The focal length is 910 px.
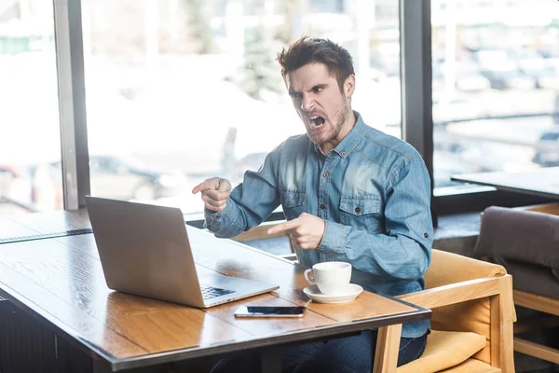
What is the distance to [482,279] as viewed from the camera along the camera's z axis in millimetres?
2375

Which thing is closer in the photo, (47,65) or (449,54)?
(47,65)

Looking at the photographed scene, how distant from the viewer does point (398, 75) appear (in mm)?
4148

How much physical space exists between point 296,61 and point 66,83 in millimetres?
1399

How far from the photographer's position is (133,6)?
362cm

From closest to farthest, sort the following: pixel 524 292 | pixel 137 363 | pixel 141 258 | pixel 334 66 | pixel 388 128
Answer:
pixel 137 363, pixel 141 258, pixel 334 66, pixel 524 292, pixel 388 128

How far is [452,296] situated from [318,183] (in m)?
0.49

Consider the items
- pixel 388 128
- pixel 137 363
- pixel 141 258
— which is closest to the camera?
pixel 137 363

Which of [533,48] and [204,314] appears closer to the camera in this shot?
[204,314]

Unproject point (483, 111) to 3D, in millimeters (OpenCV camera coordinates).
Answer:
(963, -355, 4301)

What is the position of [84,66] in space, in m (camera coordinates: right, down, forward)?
(-0.77, -0.47, 3.58)

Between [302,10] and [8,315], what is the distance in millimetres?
1807

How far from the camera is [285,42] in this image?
3889 millimetres

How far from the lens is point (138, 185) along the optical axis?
374 centimetres

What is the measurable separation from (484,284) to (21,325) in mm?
1494

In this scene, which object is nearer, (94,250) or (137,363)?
(137,363)

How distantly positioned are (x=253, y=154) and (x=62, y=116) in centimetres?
83

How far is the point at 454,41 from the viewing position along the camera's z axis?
13.8ft

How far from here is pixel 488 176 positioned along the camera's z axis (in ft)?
12.3

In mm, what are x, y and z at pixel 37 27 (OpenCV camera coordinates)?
(-935, -614, 3518)

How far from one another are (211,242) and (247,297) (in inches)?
27.0

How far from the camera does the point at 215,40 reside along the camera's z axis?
148 inches

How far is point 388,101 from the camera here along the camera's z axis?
416cm
